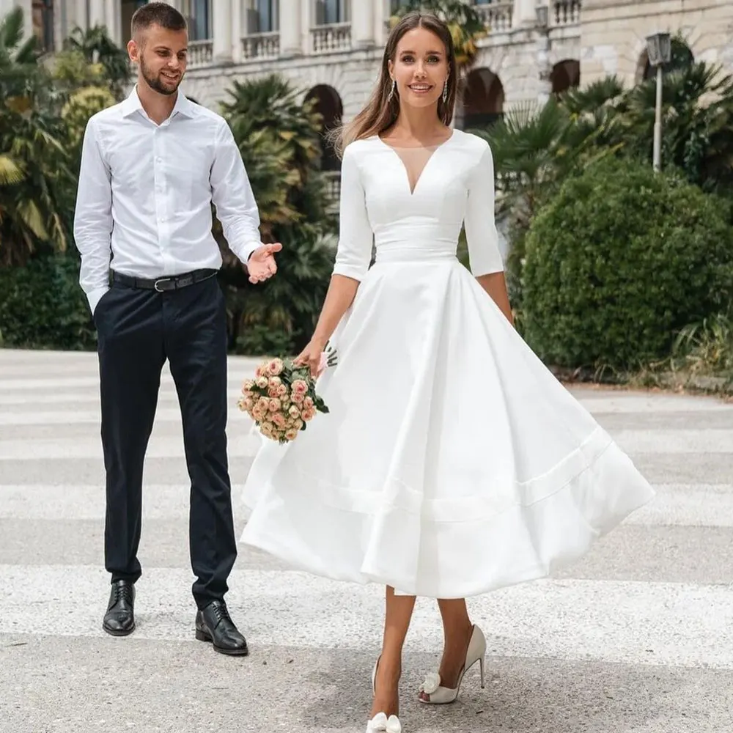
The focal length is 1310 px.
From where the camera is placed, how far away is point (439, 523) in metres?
3.47

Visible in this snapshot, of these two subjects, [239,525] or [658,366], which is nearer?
[239,525]

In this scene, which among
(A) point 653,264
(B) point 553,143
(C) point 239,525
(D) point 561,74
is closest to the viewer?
(C) point 239,525

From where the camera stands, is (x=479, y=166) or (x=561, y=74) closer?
(x=479, y=166)

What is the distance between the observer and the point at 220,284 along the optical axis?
27.0 metres

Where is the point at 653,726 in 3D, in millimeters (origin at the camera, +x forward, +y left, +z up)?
(3588, -786, -985)

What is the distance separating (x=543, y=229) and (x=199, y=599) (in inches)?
409

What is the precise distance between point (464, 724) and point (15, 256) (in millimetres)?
23783

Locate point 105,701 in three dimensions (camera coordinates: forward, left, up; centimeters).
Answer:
(378, 75, -97)

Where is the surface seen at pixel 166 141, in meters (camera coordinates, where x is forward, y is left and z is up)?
(4.44, 0.68, 0.76)

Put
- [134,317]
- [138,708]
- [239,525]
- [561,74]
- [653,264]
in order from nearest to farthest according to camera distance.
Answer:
[138,708]
[134,317]
[239,525]
[653,264]
[561,74]

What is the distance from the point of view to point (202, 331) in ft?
14.5

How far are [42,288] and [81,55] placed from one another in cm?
1418

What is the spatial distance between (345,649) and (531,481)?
1117mm

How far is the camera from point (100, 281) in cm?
446

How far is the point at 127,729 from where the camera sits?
140 inches

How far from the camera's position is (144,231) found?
4.44 metres

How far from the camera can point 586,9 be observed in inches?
1254

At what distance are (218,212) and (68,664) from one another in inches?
64.9

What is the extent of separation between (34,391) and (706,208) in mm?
7290

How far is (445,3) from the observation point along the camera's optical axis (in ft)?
114

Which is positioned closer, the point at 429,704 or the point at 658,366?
the point at 429,704

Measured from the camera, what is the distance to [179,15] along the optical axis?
4.33 meters
